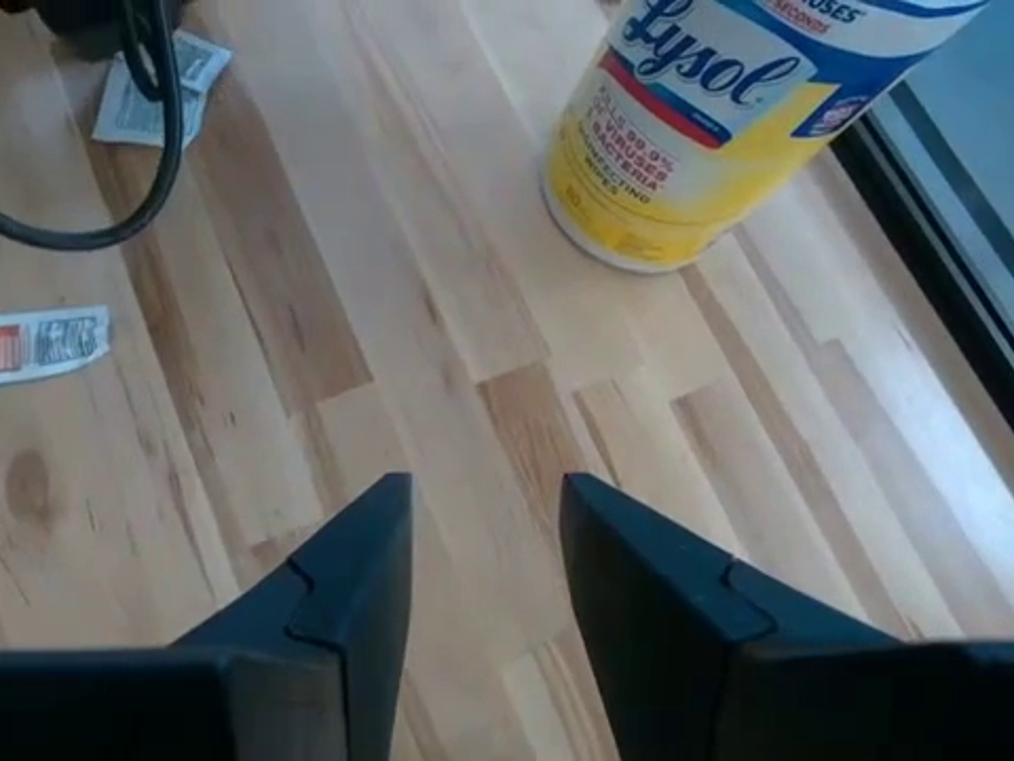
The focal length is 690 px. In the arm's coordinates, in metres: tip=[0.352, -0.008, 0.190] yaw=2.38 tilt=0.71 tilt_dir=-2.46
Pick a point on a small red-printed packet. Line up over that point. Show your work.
Small red-printed packet: at (34, 343)
Spot straight below the gripper: (403, 577)
Offset right in the picture ≈ -0.167 m
Offset up in the picture ≈ 0.096 m
Picture right, in the arm's axes = (cos(yaw), sin(yaw)) = (cos(2.38), sin(2.38)) = (-0.724, 0.690)
Picture up, in the arm's axes = (-sin(yaw), cos(yaw)) = (-0.690, -0.724)
Move = offset right × picture right + offset up × picture up = -0.167 × (-0.724, 0.690) + 0.096 × (-0.690, -0.724) = (0.055, -0.185) m
Target = tip + move = (0.352, -0.008) + (0.055, -0.185) = (0.407, -0.193) m
Length of the move = √(0.055² + (-0.185)²) = 0.193 m
Lined up before moving (within 0.02 m)? 0.193 ≥ 0.02, so no
